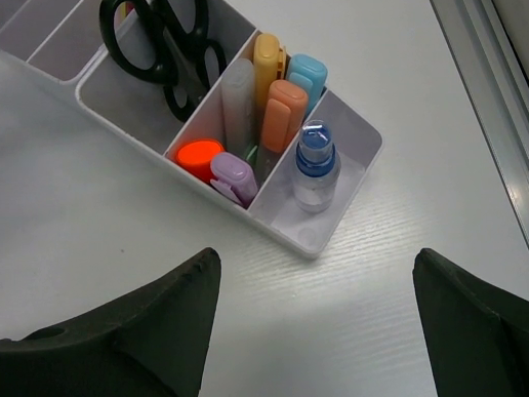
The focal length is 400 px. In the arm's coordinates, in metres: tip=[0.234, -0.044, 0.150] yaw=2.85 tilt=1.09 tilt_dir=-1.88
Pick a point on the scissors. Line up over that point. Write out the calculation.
Scissors: pixel (165, 32)
Going straight down, the gripper lands at: (314, 278)
Offset right in the image ≈ -0.079 m
Offset up in the image ≈ 0.124 m
Image right, in the arm's axes = (cos(yaw), sin(yaw)) = (cos(2.85), sin(2.85)) = (-0.958, 0.287)
Image up, in the arm's axes = (-sin(yaw), cos(yaw)) = (-0.287, -0.958)
Move = offset right * image right + offset up * image up = -0.079 * (-0.958, 0.287) + 0.124 * (-0.287, -0.958) = (0.040, -0.141) m
New position = tip + move = (0.234, -0.044) + (0.040, -0.141) = (0.274, -0.185) m
Distance to move = sqrt(0.040^2 + (-0.141)^2) = 0.147 m
Lined up already (within 0.02 m)? 0.147 >= 0.02, so no
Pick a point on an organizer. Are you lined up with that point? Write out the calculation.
Organizer: pixel (69, 61)
Going straight down, the gripper lands at: (314, 278)
Offset right in the image ≈ -0.144 m
Offset up in the image ≈ 0.122 m
Image right, in the arm's axes = (cos(yaw), sin(yaw)) = (cos(2.85), sin(2.85)) = (-0.958, 0.287)
Image up, in the arm's axes = (-sin(yaw), cos(yaw)) = (-0.287, -0.958)
Move = offset right * image right + offset up * image up = -0.144 * (-0.958, 0.287) + 0.122 * (-0.287, -0.958) = (0.103, -0.158) m
New position = tip + move = (0.234, -0.044) + (0.103, -0.158) = (0.337, -0.202) m
Distance to move = sqrt(0.103^2 + (-0.158)^2) = 0.189 m
Lined up (within 0.02 m)? 0.189 >= 0.02, so no
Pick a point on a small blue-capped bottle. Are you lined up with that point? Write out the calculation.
Small blue-capped bottle: pixel (318, 166)
Going straight down, the gripper lands at: (314, 278)
Offset right in the image ≈ 0.003 m
Offset up in the image ≈ 0.053 m
Image right, in the arm's axes = (cos(yaw), sin(yaw)) = (cos(2.85), sin(2.85)) = (-0.958, 0.287)
Image up, in the arm's axes = (-sin(yaw), cos(yaw)) = (-0.287, -0.958)
Move = offset right * image right + offset up * image up = 0.003 * (-0.958, 0.287) + 0.053 * (-0.287, -0.958) = (-0.018, -0.050) m
New position = tip + move = (0.234, -0.044) + (-0.018, -0.050) = (0.216, -0.094) m
Distance to move = sqrt((-0.018)^2 + (-0.050)^2) = 0.053 m
Lined up (within 0.02 m)? 0.053 >= 0.02, so no
